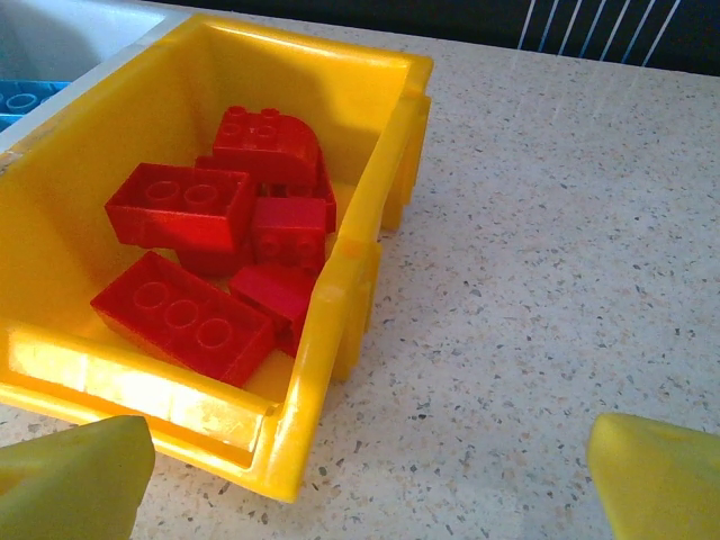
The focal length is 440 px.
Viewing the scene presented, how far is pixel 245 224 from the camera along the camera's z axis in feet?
0.601

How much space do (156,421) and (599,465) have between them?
0.120m

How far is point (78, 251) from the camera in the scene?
6.47 inches

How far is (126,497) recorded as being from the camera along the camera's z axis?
85 mm

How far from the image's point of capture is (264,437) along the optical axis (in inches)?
4.89

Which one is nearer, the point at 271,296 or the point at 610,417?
the point at 610,417

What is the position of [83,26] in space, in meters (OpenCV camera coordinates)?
(-0.144, -0.129, 0.226)

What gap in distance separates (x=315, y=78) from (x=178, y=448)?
0.553 ft

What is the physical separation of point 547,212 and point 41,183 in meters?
0.240

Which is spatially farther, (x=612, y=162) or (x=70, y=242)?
(x=612, y=162)

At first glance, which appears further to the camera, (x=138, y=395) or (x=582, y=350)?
(x=582, y=350)

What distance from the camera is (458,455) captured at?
16.5cm

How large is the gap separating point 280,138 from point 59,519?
17.3cm

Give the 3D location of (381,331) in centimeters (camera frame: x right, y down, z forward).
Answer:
(0.9, 2.5, 19.8)

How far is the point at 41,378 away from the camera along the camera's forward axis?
0.137 metres

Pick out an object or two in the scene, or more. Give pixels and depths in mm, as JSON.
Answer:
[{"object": "red bricks", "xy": [186, 207], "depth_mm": 175}, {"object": "white bin", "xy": [68, 23], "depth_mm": 227}]

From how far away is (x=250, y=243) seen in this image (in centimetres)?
18.8

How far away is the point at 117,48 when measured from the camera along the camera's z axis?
0.751 feet
